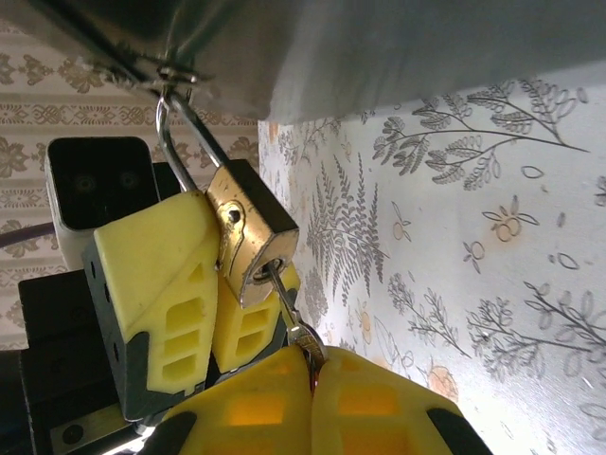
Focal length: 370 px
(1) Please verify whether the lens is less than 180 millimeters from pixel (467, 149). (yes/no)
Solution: Yes
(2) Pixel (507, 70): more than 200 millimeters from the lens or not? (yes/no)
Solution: No
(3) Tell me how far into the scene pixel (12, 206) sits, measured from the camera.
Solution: Approximately 637 millimeters
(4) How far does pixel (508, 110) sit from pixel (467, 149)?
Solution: Approximately 19 millimeters
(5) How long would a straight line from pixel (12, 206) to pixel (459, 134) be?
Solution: Approximately 763 millimeters
